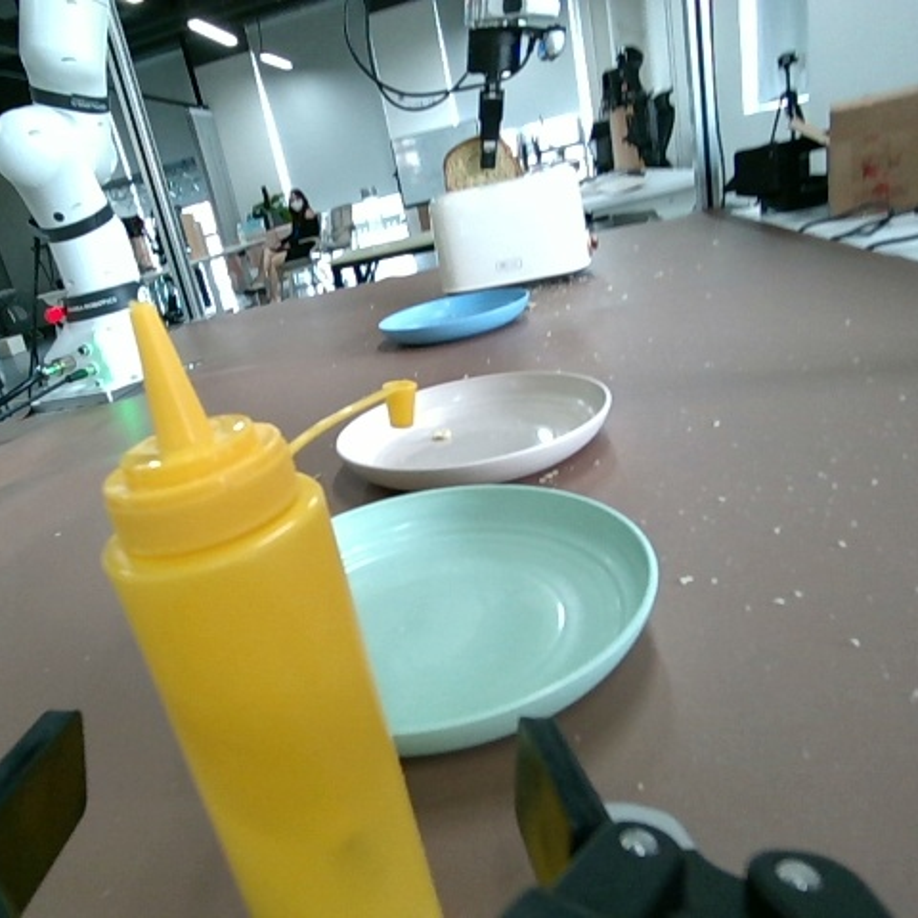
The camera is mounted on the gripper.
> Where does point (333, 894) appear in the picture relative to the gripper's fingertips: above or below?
Below
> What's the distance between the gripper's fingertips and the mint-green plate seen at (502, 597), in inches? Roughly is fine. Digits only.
8
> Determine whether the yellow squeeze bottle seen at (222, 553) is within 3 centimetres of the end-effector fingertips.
No
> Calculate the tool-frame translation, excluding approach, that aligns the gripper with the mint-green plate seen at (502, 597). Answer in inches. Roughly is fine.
right by 3, then down by 1
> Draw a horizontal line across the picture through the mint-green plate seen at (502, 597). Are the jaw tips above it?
No
